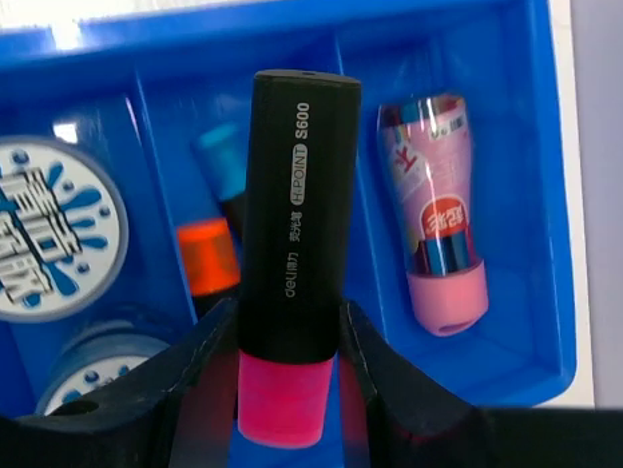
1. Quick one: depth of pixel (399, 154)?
26.3 cm.
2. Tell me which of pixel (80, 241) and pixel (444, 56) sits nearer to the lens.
Pixel (80, 241).
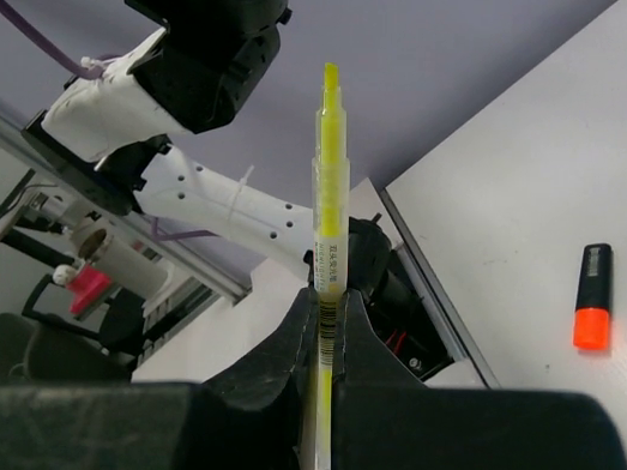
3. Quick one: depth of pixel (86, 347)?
170.6 cm.
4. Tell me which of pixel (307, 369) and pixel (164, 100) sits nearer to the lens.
Pixel (307, 369).
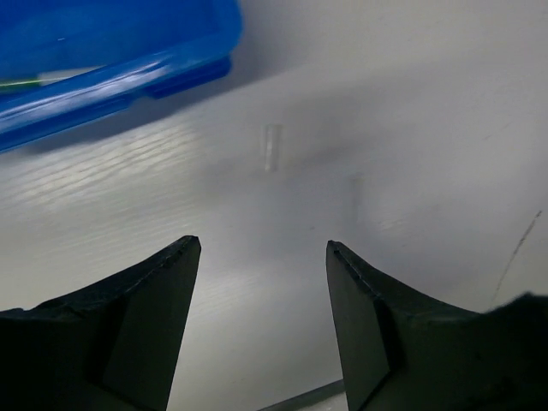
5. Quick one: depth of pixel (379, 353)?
7.6 cm.
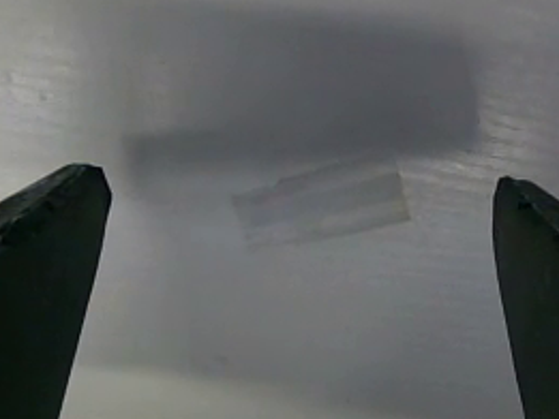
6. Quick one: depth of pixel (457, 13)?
15.1 cm.
